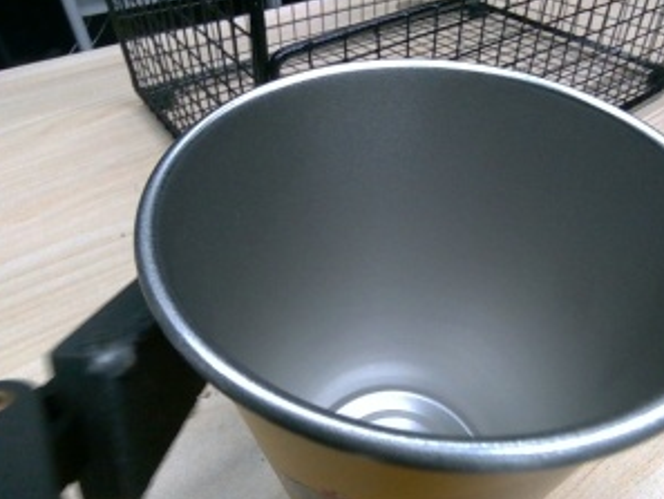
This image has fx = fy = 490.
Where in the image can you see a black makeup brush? I can't tell, because I don't see any black makeup brush.
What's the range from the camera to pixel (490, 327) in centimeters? About 11.4 cm.
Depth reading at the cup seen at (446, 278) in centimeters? 11.6 cm, roughly.
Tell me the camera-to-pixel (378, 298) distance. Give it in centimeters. 12.3 cm from the camera.
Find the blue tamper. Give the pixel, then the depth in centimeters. This photo doesn't show any blue tamper.
